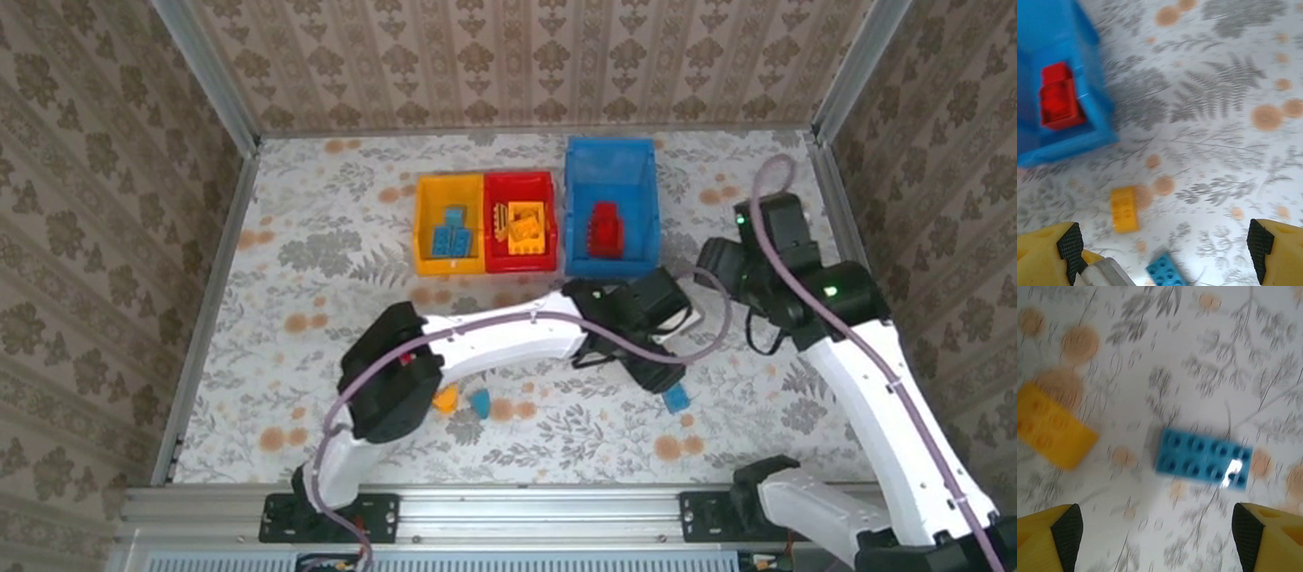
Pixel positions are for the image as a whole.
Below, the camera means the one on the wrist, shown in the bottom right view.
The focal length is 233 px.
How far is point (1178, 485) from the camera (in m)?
0.173
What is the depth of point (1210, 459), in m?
0.155
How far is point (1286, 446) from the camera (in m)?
0.183
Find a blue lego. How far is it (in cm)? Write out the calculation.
Location: (1204, 459)
Edge pixels: (1158, 448), (1248, 469)
Size in the image = √((1248 - 1158)² + (469 - 448)²) = 92 px
True size ≈ 6.3 cm
Distance from the camera = focal length × true size / size in the image = 233 × 6.3 / 92 = 16.0 cm
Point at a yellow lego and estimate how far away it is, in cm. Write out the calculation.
Location: (1049, 426)
Edge pixels: (1032, 447), (1063, 408)
Size in the image = √((1063 - 1032)² + (447 - 408)²) = 50 px
True size ≈ 3.2 cm
Distance from the camera = focal length × true size / size in the image = 233 × 3.2 / 50 = 14.9 cm
